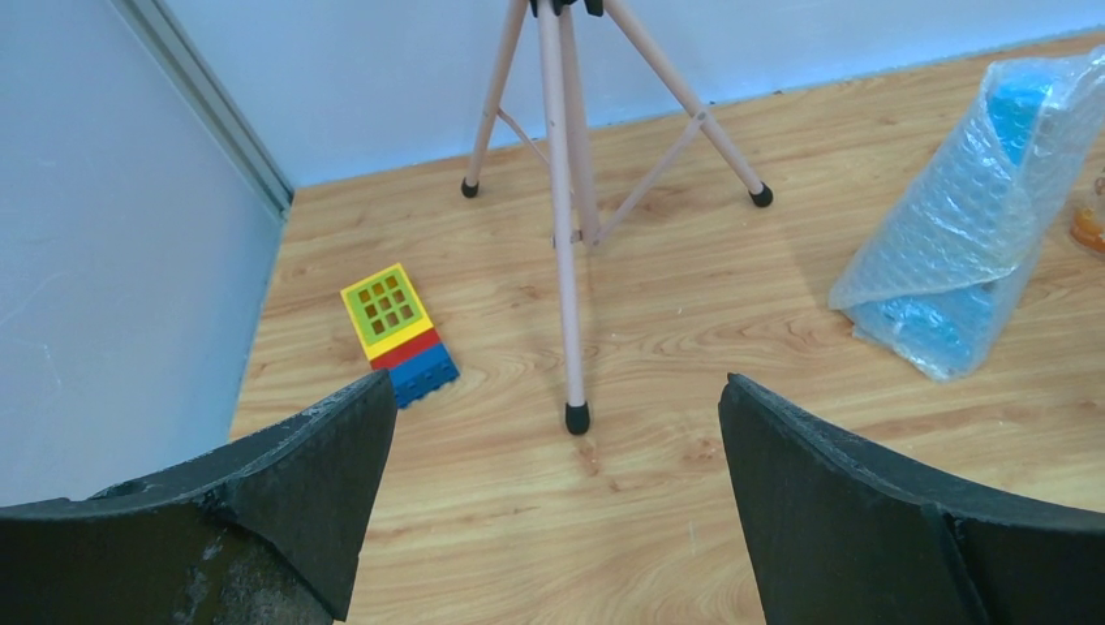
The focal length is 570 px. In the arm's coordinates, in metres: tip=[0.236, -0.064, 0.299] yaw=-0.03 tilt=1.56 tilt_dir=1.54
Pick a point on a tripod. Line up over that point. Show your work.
Tripod: pixel (566, 176)
Where the gripper would land: (631, 609)
Gap right in the picture ~ -0.015 m
Gap up in the picture ~ 0.228 m
Picture right, in the arm's axes = (cos(yaw), sin(yaw)) = (cos(-0.03), sin(-0.03)) = (1.000, -0.030)
Picture up, in the arm's axes = (-sin(yaw), cos(yaw)) = (0.030, 1.000)
Move = gap right * picture right + gap up * picture up = -0.015 * (1.000, -0.030) + 0.228 * (0.030, 1.000) = (-0.008, 0.228) m
Target = tip + move = (0.236, -0.064) + (-0.008, 0.228) = (0.228, 0.164) m
Length of the move = sqrt((-0.008)**2 + 0.228**2) = 0.228 m
Lined up before the move (within 0.02 m)? 0.228 >= 0.02, so no
